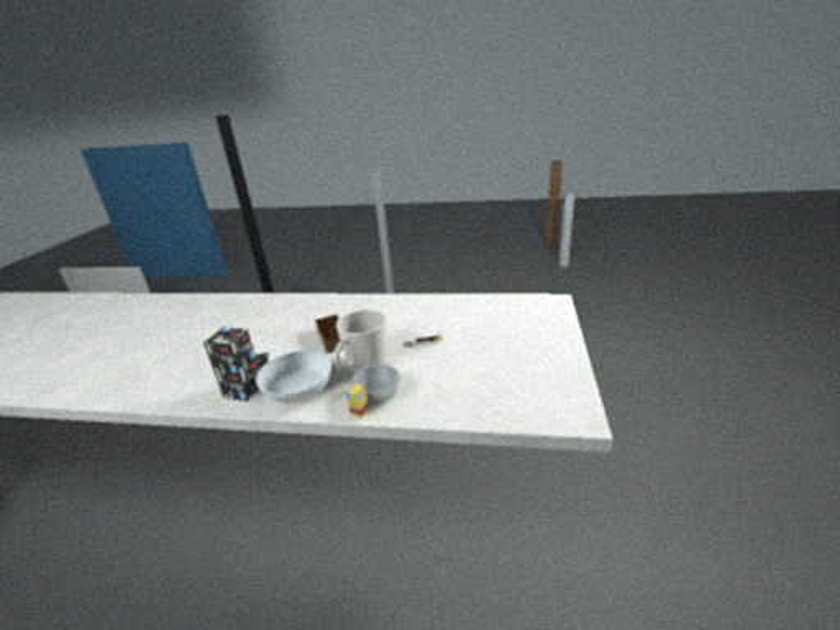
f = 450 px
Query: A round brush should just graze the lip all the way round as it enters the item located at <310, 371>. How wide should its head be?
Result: 5.4 inches
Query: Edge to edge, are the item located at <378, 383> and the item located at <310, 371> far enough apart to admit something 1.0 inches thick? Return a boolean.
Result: true
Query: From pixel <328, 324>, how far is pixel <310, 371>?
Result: 7.3 inches
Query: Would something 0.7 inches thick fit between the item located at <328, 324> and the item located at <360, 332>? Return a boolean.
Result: true
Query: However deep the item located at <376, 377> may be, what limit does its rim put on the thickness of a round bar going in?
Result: 3.1 inches
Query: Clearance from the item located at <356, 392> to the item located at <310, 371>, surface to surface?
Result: 2.8 inches
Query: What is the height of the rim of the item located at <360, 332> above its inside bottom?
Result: 3.6 inches
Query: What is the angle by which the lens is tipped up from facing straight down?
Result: 61 deg
